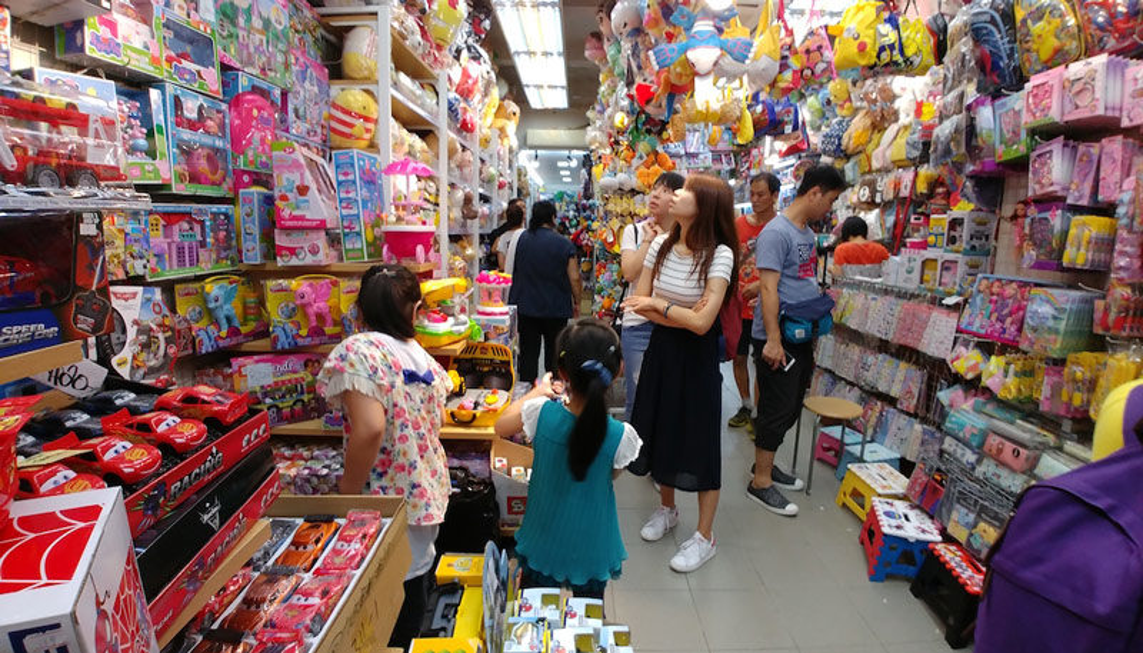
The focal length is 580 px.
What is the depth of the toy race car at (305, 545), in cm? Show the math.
Opposite edges: (332, 519), (295, 570)
True size ≈ 14.4 cm
Apparent size = √((332 − 295)² + (570 − 519)²) = 63 px
Depth = focal length × true size ÷ apparent size = 580 × 14.4 ÷ 63 = 132.6 cm
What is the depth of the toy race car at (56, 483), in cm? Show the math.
Opposite edges: (16, 495), (105, 482)
True size ≈ 11.5 cm
Apparent size = √((105 − 16)² + (495 − 482)²) = 90 px
Depth = focal length × true size ÷ apparent size = 580 × 11.5 ÷ 90 = 74.1 cm
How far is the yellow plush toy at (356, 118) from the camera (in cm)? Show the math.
Opposite edges: (353, 87), (353, 148)
True size ≈ 30.6 cm
Apparent size = 148 − 87 = 61 px
Depth = focal length × true size ÷ apparent size = 580 × 30.6 ÷ 61 = 291.0 cm
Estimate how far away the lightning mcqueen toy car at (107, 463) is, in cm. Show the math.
Opposite edges: (66, 447), (160, 469)
True size ≈ 13.7 cm
Apparent size = √((160 − 66)² + (469 − 447)²) = 97 px
Depth = focal length × true size ÷ apparent size = 580 × 13.7 ÷ 97 = 81.9 cm
